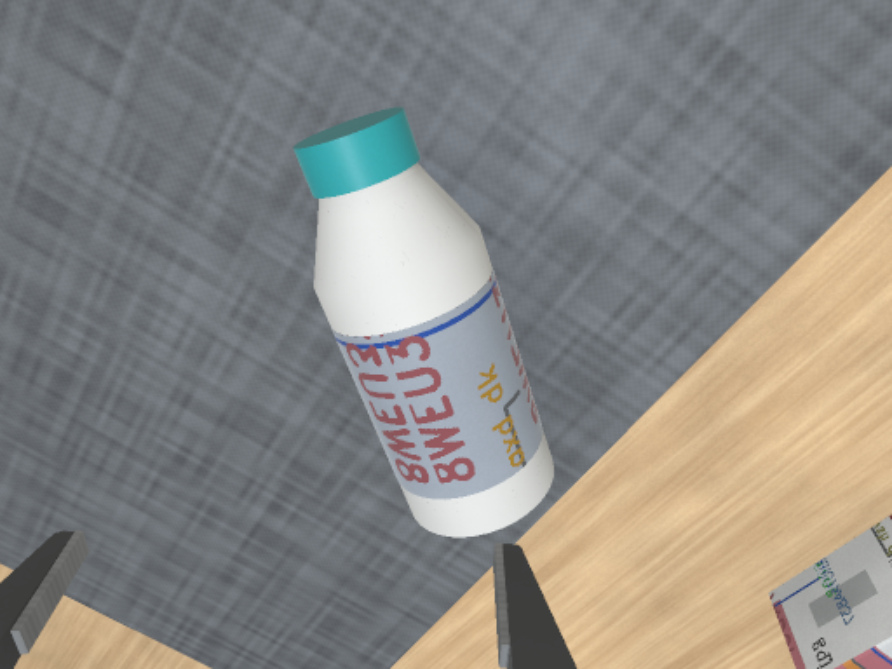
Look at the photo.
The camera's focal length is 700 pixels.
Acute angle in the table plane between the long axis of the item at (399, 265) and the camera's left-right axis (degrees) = 72
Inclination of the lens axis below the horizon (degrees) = 61
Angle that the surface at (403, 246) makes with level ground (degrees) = 35
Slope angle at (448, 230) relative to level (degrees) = 65
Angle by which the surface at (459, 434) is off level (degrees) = 15
